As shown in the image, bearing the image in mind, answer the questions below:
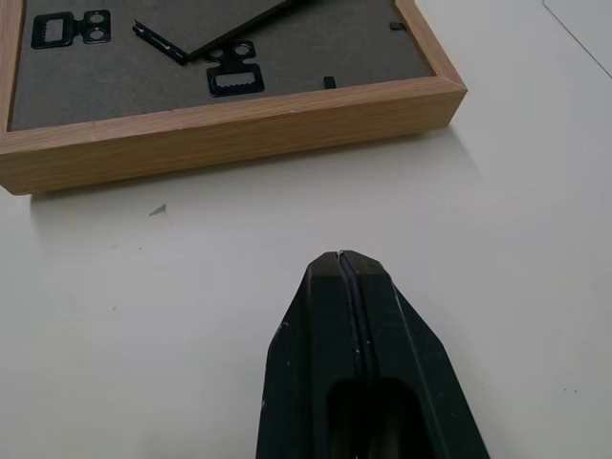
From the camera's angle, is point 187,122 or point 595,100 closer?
point 187,122

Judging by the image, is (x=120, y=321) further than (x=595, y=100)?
No

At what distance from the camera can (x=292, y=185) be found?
0.155m

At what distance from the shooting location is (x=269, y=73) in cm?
15.1

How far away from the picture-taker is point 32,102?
0.136 meters

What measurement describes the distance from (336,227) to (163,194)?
2.70 inches

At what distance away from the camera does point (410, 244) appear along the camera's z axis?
0.145 metres

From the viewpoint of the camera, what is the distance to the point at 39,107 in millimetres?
135

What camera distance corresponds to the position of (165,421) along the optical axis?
4.27 inches

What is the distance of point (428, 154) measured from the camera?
0.545 ft

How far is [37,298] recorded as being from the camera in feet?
0.414

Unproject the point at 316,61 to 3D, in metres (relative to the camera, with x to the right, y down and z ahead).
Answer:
(0.007, -0.070, 0.156)

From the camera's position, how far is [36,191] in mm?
137

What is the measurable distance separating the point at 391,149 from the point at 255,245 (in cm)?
7.5

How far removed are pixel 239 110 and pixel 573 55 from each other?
191 mm

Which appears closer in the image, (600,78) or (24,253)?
(24,253)

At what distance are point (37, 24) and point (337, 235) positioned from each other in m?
0.153

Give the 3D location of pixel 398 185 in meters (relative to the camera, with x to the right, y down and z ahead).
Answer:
(0.041, -0.018, 0.158)

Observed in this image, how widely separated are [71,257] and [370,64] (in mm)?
138

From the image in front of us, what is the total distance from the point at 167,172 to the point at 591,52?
233 mm

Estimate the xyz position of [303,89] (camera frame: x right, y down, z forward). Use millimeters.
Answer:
(1, -55, 148)
